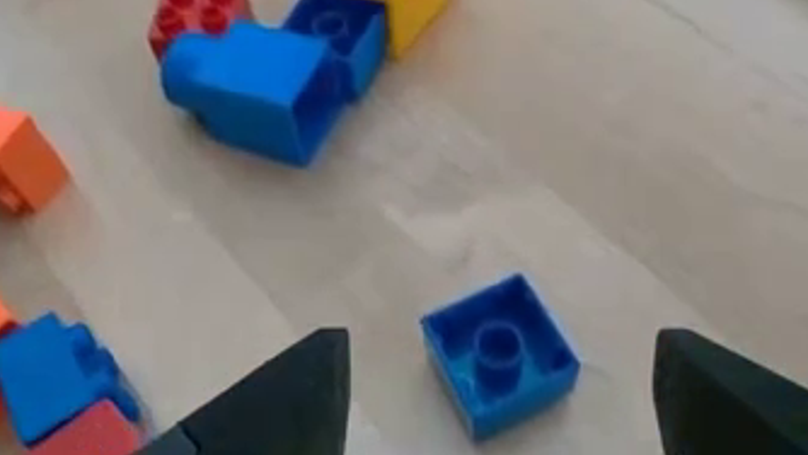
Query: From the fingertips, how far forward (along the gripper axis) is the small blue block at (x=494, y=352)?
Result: 90 millimetres
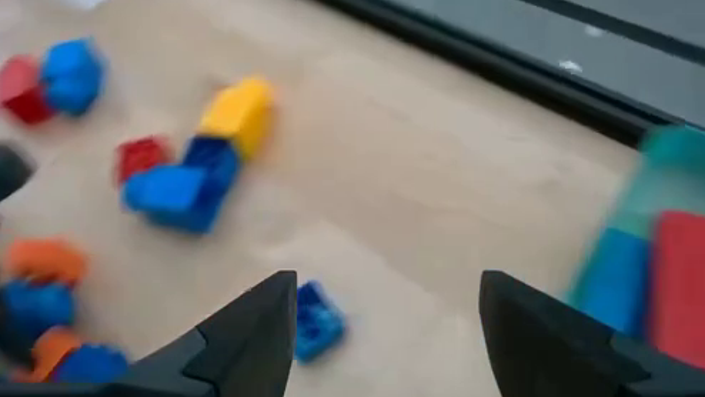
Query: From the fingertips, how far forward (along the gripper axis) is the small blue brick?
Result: 118 millimetres
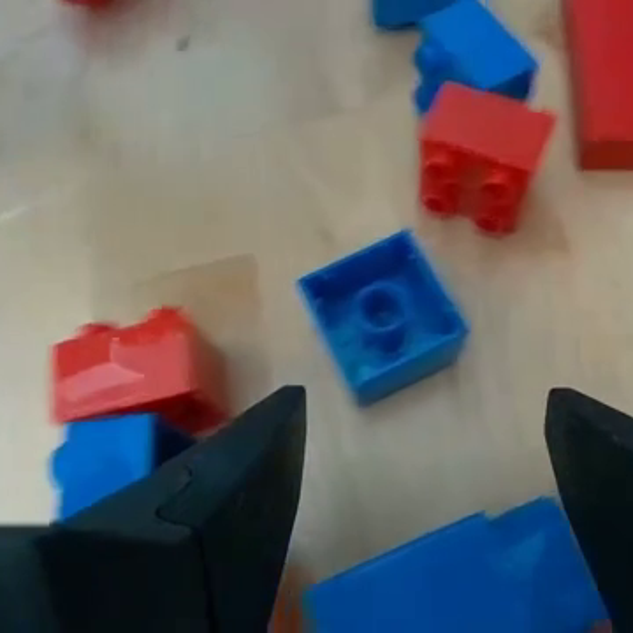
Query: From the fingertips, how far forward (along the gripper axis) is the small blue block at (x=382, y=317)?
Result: 39 millimetres
